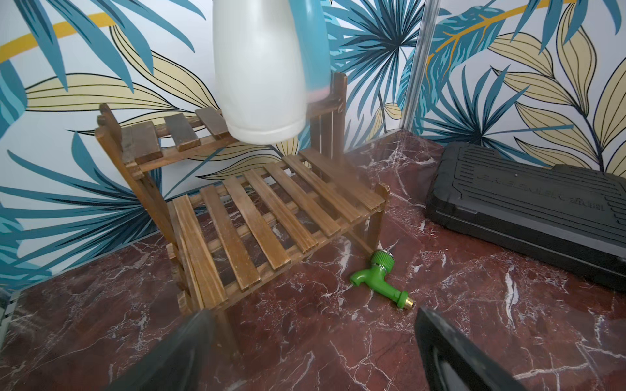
Query: Roughly where is the cream-white bottle relative to the camera, in cm? Use x right, y up, z backward for the axes and give x, y, z.
Result: (-4.2, 8.9, -17.2)
Query: If the gripper's fingertips are the origin and the axes are the camera's (x right, y up, z backward), what are the green tap fitting's coordinates in cm?
Result: (10.8, -8.7, -29.8)
